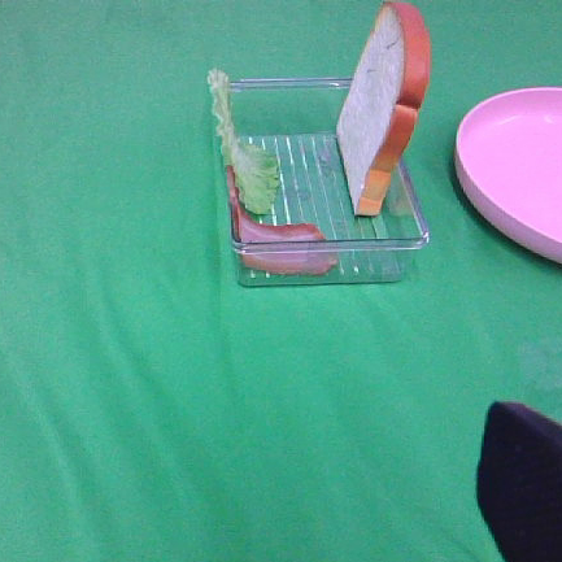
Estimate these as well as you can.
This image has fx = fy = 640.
For the bread slice seen at (x=378, y=116), what's the left/right correction for the gripper? Write numbers in words. one hundred seventeen millimetres to the right
The bread slice seen at (x=378, y=116) — how far ahead of the fingertips along the approach axis? Write numbers in words. three hundred sixty-nine millimetres
What distance along the pointing axis separates the jaws from the lettuce seen at (x=255, y=165)? Write numbers in words. four hundred thirty-two millimetres
My hand camera: how far up or down to the bread slice seen at (x=378, y=116) from my aim? Write numbers in words. twenty-one millimetres up
